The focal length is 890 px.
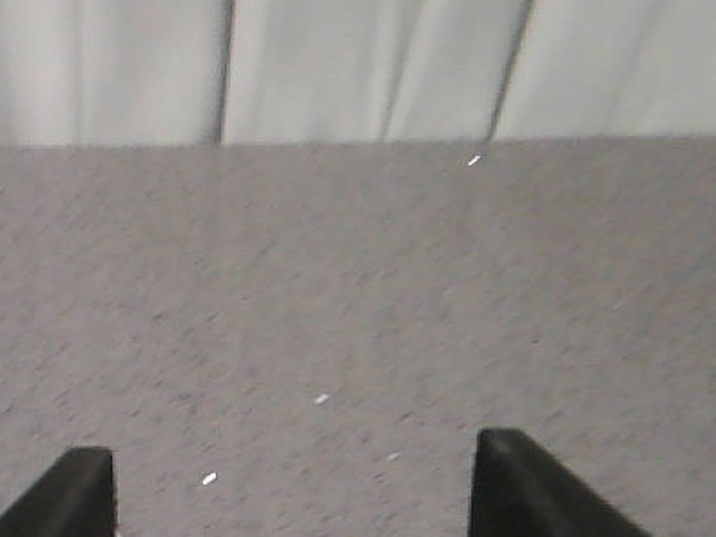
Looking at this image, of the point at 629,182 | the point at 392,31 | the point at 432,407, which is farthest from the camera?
the point at 629,182

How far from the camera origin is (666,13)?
76.2 centimetres

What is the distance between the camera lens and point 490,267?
0.66 metres

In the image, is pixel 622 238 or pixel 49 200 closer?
pixel 49 200

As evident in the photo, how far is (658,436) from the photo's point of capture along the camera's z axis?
56.2 centimetres

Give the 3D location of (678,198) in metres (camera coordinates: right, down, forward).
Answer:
(0.271, -0.059, 0.787)

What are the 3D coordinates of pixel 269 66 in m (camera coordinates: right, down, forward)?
(-0.067, -0.151, 0.664)

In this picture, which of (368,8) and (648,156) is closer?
(368,8)

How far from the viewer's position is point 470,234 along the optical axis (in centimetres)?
69.2

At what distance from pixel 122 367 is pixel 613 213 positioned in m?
0.43

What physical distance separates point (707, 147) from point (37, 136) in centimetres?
58.6

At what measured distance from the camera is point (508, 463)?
0.11 metres

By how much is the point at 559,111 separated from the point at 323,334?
1.036 ft

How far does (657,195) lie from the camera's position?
78.8 cm

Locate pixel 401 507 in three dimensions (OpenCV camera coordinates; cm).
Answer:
(2.3, 12.8, 48.3)

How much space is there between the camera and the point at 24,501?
95 mm

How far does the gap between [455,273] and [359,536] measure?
240 mm

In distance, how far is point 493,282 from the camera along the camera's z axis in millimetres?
650

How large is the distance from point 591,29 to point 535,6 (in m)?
0.05

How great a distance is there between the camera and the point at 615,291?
669 mm

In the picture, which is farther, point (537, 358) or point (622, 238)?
point (622, 238)

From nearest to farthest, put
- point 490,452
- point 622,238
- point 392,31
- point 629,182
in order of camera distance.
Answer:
point 490,452
point 392,31
point 622,238
point 629,182

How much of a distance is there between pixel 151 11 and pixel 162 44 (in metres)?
0.03
